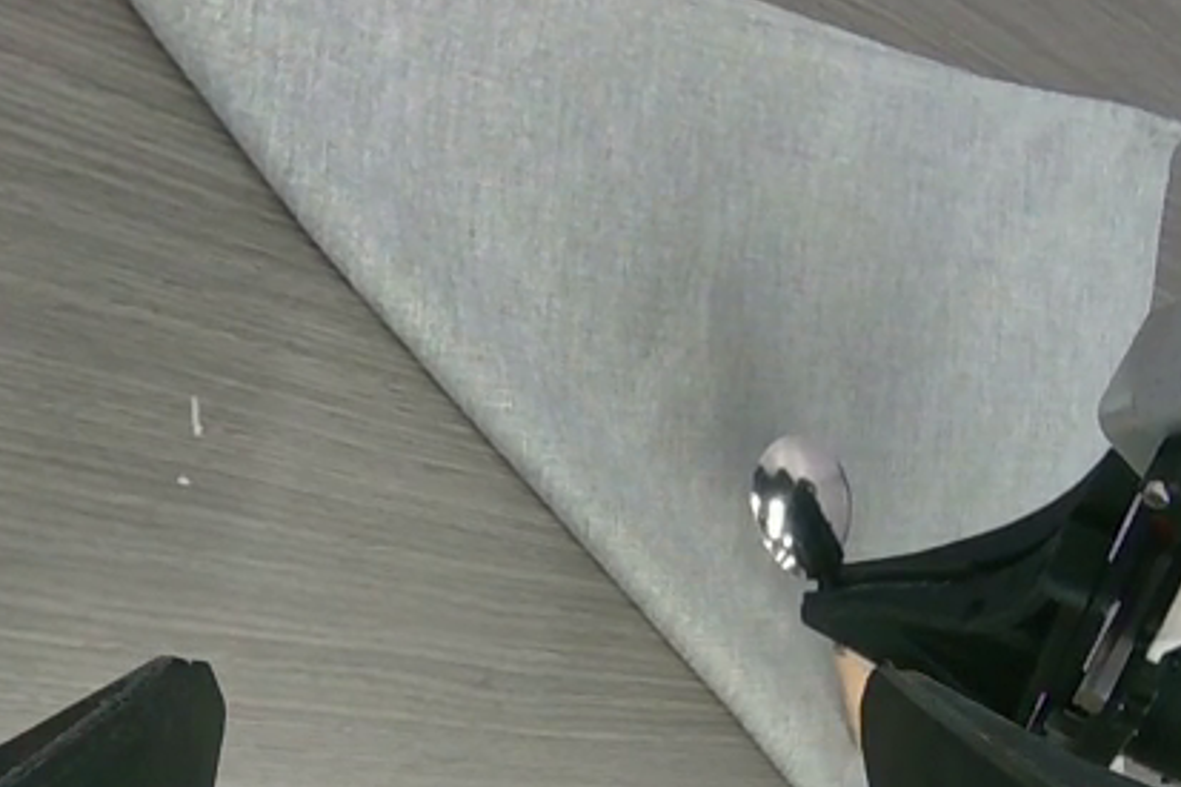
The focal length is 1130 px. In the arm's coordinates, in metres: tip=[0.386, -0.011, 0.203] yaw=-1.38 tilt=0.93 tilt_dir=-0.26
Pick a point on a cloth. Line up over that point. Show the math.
Cloth: pixel (679, 224)
Spot straight below the gripper: (199, 571)
Gap right in the image ≈ 0.159 m
Gap up in the image ≈ 0.111 m
Image right, in the arm's axes = (cos(yaw), sin(yaw)) = (cos(-1.38), sin(-1.38)) = (0.190, -0.982)
Image up, in the arm's axes = (-sin(yaw), cos(yaw)) = (0.982, 0.190)
Move = gap right × image right + gap up × image up = 0.159 × (0.190, -0.982) + 0.111 × (0.982, 0.190) = (0.139, -0.135) m
Target = tip + move = (0.386, -0.011) + (0.139, -0.135) = (0.525, -0.146) m
Length of the move = √(0.139² + (-0.135)²) = 0.194 m
Already lined up (within 0.02 m)? 0.194 ≥ 0.02, so no
